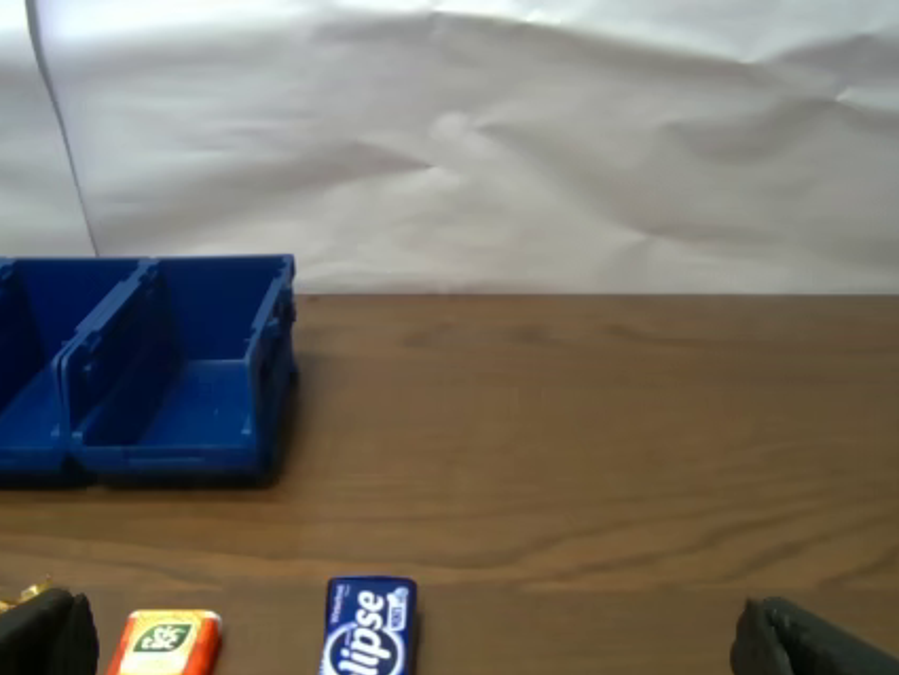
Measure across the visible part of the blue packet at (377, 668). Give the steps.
Real size ≈ 3.4 cm
Opposite edges: (320, 667), (411, 670)
Size in the image = √((411 - 320)² + (670 - 667)²) = 91 px
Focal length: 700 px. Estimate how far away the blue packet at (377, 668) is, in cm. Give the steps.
Depth = focal length · real size / size in the image = 700 · 3.4 / 91 = 26.2 cm
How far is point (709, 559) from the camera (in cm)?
33.9
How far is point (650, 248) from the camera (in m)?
0.601
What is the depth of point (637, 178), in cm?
57.0
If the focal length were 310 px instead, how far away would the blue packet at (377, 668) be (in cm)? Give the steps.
Depth = focal length · real size / size in the image = 310 · 3.4 / 91 = 11.6 cm
